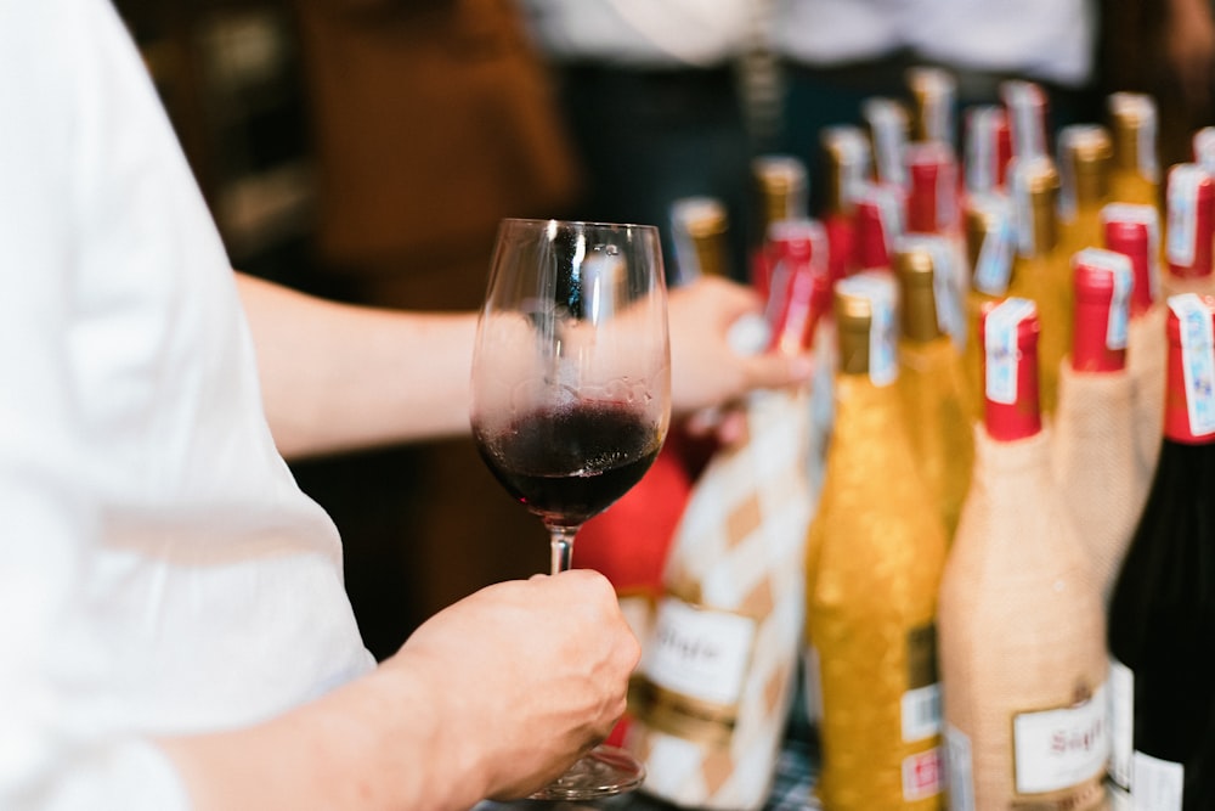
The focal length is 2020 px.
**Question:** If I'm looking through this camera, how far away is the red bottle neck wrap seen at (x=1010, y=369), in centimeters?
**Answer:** 89.7

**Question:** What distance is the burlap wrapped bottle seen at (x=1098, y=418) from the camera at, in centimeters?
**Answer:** 97.4

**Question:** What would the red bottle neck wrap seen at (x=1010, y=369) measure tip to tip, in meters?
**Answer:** 0.063

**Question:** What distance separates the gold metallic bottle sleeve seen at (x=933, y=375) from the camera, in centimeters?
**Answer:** 106.8

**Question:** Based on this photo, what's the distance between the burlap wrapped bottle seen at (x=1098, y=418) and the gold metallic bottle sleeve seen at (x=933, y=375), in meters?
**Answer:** 0.117

